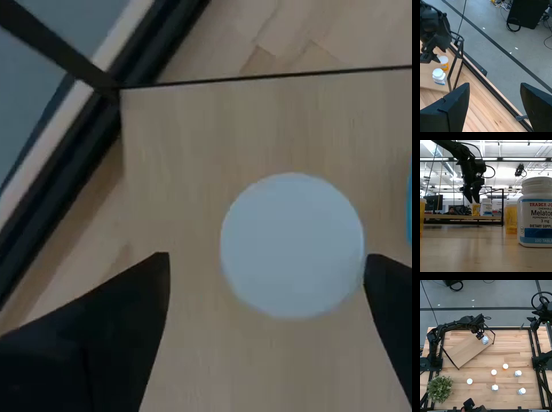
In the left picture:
Operator: Tell me the along-axis distance from the gripper's tips to the orange bottle at [291, 243].
Robot: 5mm
Operator: So if I just push forward from here, do I pass within 22mm of the orange bottle at [291, 243]?
A. Yes
B. No
Robot: A.
